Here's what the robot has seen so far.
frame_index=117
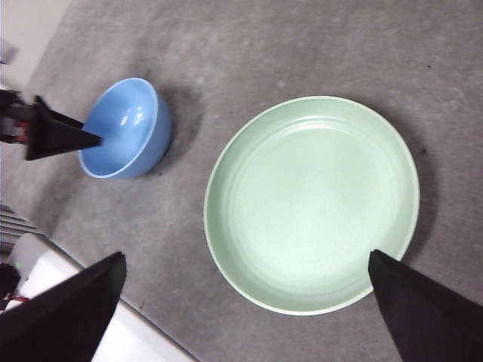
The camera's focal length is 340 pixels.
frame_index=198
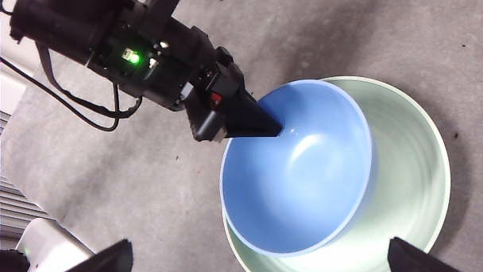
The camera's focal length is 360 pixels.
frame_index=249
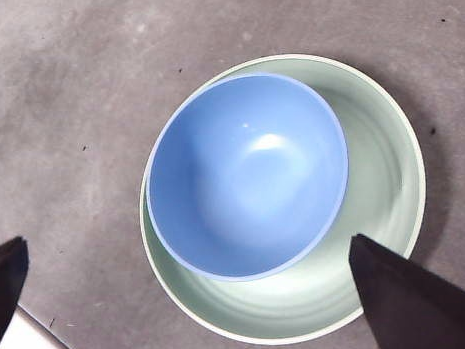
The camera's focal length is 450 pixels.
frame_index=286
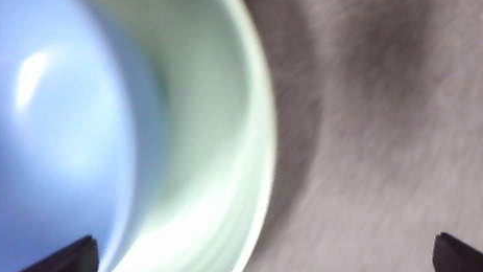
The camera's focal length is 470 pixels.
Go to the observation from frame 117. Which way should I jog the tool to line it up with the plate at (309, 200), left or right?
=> Right.
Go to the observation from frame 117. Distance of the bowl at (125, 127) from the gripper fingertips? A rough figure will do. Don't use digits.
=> Forty-two centimetres.
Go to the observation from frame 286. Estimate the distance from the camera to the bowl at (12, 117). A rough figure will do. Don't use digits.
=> Twenty-four centimetres.
